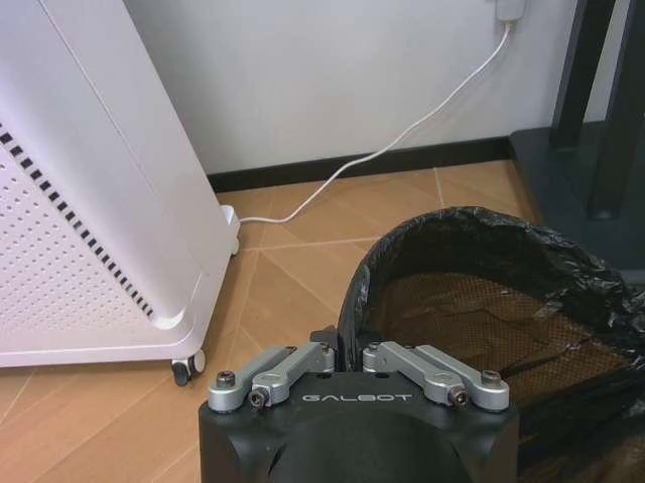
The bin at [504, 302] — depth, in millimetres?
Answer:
308mm
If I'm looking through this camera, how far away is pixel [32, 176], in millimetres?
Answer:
407mm
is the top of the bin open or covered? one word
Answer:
open
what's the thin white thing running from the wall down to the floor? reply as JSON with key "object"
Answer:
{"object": "power cable"}
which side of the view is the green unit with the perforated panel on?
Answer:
Left, but it's white, not green.
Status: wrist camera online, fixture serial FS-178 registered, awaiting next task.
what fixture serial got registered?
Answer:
The registered fixture serial is FS-178.
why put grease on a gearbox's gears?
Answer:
Grease cuts friction and wear between the gear teeth.
